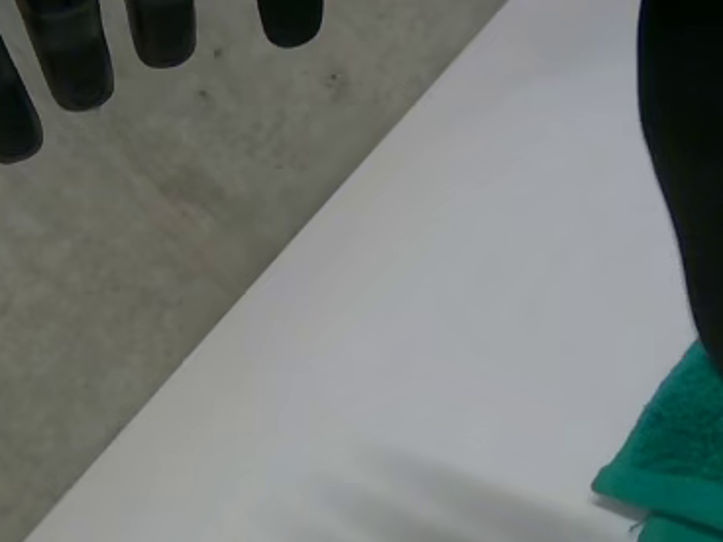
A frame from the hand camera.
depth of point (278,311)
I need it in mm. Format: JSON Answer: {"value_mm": 611}
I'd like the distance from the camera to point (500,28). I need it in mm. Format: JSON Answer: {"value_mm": 797}
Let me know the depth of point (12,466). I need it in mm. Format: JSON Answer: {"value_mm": 606}
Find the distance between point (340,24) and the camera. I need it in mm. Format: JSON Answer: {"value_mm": 759}
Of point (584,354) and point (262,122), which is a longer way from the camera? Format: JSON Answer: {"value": "point (262,122)"}
